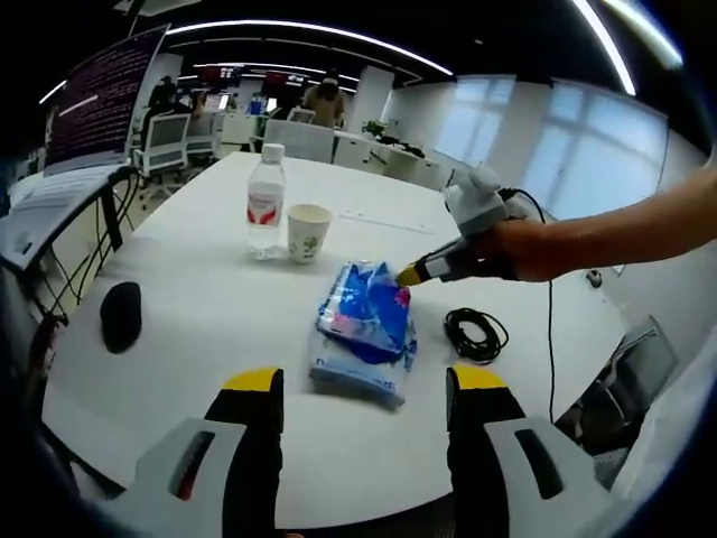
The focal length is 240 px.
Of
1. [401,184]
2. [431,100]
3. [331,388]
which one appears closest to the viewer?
[331,388]

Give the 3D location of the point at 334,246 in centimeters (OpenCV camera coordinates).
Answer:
(-6.0, -4.0, 44.5)

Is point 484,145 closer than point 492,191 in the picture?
No

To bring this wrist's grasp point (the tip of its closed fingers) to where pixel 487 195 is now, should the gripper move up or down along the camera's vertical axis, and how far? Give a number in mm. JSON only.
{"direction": "up", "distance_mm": 129}

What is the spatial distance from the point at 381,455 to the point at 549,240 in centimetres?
27.2

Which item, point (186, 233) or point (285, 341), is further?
point (186, 233)

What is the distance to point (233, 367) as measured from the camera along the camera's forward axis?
0.651ft

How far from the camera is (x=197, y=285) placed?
26.2 cm

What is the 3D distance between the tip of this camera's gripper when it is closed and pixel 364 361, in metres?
0.139

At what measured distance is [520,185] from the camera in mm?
2328

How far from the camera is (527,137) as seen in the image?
7.084 ft

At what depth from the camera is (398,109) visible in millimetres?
5377

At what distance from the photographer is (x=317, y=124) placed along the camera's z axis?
2285 millimetres

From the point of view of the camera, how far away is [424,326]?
33.5 centimetres

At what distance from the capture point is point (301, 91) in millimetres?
2519

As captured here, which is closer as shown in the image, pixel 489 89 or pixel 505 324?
pixel 505 324

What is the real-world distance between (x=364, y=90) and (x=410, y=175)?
3.501m

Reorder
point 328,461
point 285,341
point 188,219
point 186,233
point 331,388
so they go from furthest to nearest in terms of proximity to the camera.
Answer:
1. point 188,219
2. point 186,233
3. point 285,341
4. point 331,388
5. point 328,461

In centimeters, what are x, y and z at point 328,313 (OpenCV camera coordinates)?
(-4.4, 5.4, 27.2)

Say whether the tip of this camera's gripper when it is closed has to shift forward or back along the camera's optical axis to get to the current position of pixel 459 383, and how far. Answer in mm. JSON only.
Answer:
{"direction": "back", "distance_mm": 39}

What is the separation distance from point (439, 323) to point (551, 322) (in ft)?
1.247

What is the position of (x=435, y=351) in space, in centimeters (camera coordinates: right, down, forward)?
(9.4, 11.5, 29.9)

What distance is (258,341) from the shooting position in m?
0.235

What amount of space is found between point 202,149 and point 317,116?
1.369 meters

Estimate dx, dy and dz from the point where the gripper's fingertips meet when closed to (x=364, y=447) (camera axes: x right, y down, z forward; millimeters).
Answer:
(1, 116, 48)

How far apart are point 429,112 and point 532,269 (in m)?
5.267

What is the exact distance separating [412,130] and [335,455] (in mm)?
5691
